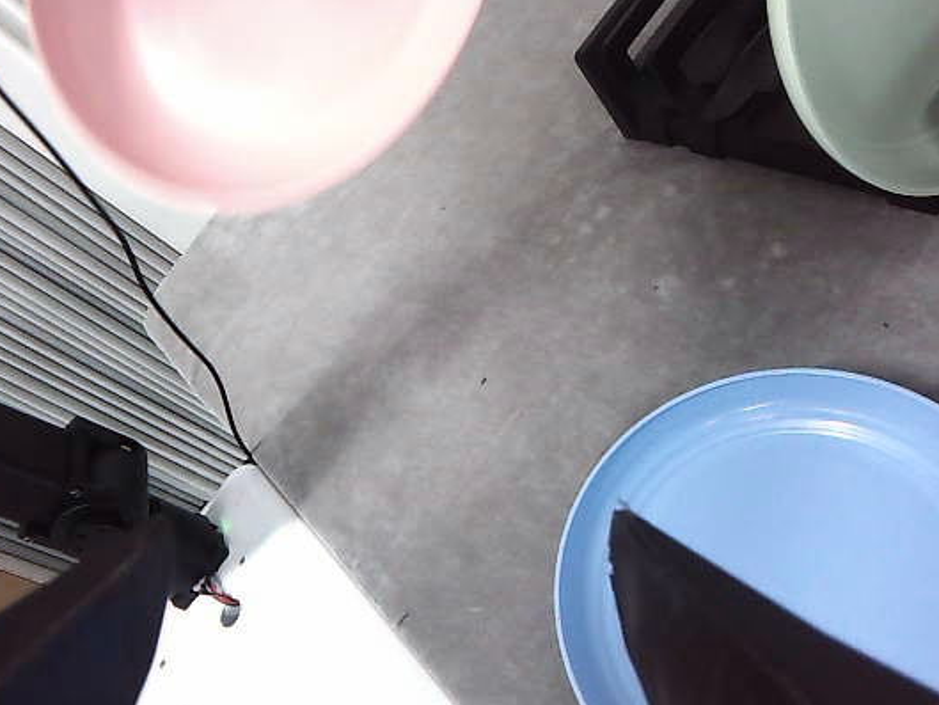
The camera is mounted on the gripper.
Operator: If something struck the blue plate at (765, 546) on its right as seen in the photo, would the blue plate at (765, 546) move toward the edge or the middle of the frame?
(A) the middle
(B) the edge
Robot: A
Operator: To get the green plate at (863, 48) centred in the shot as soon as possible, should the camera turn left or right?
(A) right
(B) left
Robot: A
